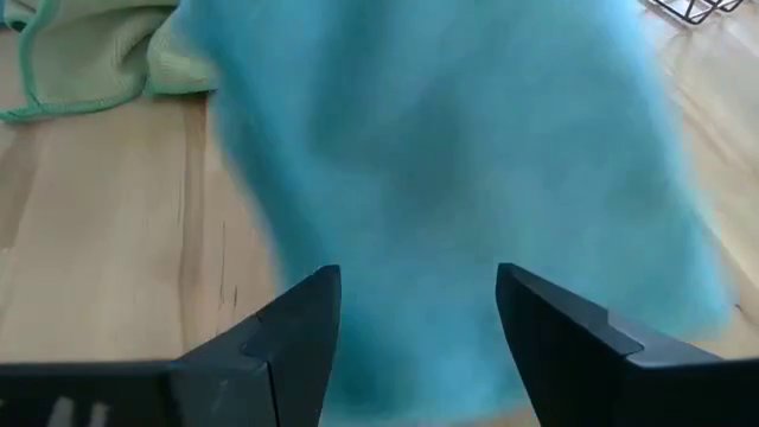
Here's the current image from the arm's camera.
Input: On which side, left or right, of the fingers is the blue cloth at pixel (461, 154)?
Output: right
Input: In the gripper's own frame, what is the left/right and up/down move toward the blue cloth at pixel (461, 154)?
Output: 0.9 inches to the right; 0.8 inches up
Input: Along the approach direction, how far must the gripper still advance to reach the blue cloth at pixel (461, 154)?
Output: 2.8 inches
